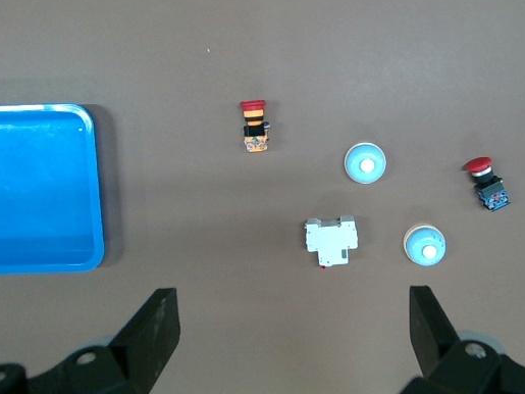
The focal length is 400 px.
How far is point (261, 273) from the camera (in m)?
0.642
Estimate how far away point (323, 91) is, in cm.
61.2
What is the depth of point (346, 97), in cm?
61.2
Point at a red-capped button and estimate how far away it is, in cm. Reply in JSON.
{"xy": [476, 164], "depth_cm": 59.6}
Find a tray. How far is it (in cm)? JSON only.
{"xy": [46, 214], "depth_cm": 63.5}
